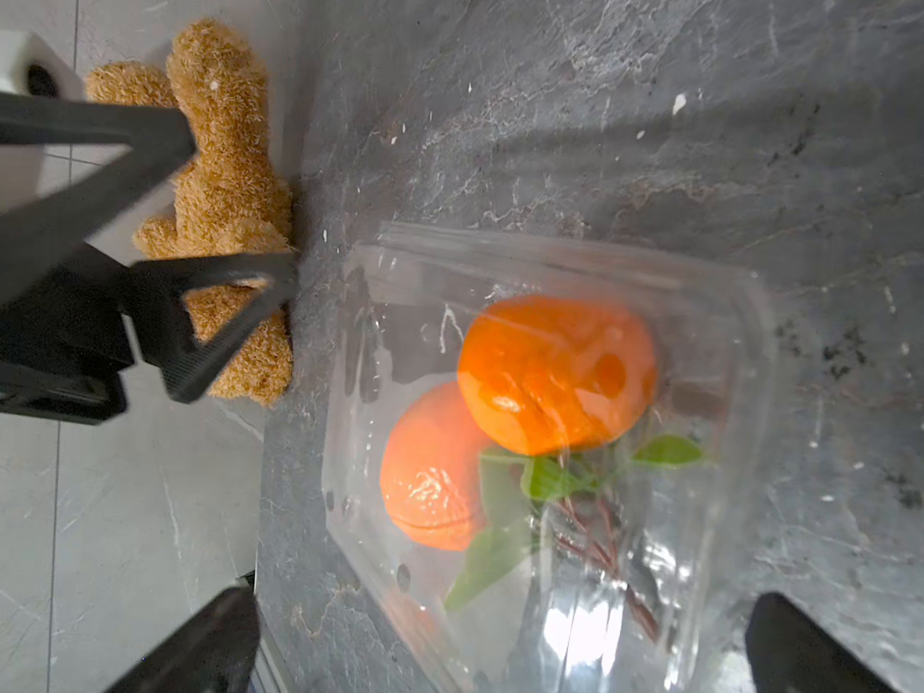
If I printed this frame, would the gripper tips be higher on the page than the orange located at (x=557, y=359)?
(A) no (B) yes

(A)

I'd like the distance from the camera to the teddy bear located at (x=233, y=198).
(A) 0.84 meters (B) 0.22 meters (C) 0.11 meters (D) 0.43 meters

(D)

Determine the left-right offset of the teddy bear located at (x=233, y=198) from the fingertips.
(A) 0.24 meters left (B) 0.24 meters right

(A)

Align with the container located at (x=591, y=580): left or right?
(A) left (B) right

(B)

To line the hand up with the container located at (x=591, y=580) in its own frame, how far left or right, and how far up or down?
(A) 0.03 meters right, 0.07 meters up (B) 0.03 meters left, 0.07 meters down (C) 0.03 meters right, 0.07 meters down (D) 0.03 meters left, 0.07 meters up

(C)

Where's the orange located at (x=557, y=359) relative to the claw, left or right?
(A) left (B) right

(B)

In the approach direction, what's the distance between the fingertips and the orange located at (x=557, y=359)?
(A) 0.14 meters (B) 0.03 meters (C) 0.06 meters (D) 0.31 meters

(C)

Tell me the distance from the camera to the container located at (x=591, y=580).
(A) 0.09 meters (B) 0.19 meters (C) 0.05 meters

(B)

